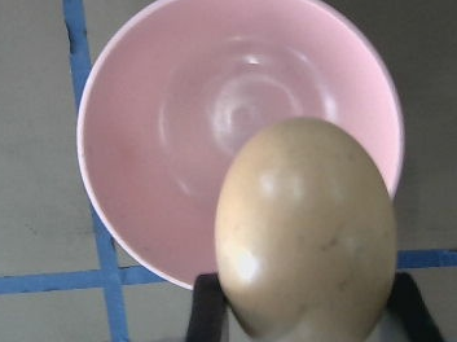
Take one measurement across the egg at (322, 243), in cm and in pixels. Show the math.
Actual size ≈ 4.5 cm
Endpoints: (215, 243), (395, 243)
Apparent size = 395 - 215 = 180 px
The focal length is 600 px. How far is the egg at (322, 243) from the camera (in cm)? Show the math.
Distance = focal length · actual size / apparent size = 600 · 4.5 / 180 = 15.0 cm
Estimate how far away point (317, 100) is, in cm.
28.9
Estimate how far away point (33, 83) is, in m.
0.305
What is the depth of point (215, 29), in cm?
27.1
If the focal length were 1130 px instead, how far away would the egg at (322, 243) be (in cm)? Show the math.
Distance = focal length · actual size / apparent size = 1130 · 4.5 / 180 = 28.2 cm
